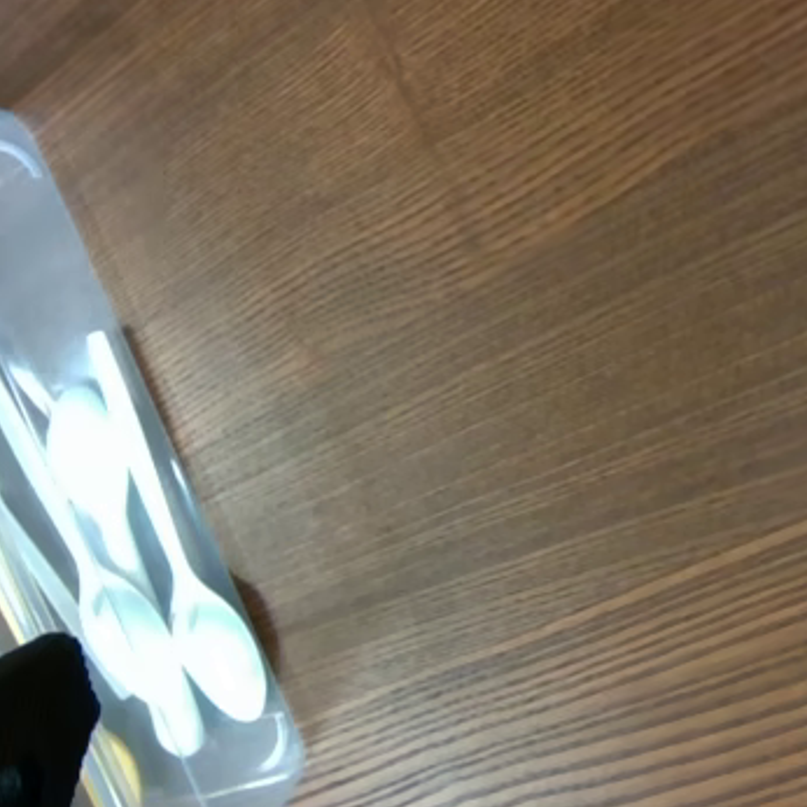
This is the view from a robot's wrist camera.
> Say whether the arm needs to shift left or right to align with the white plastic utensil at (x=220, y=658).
left
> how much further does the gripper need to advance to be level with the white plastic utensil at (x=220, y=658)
16.4 cm
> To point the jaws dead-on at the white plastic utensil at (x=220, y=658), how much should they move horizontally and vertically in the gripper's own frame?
9.7 cm to the left / 15.4 cm down
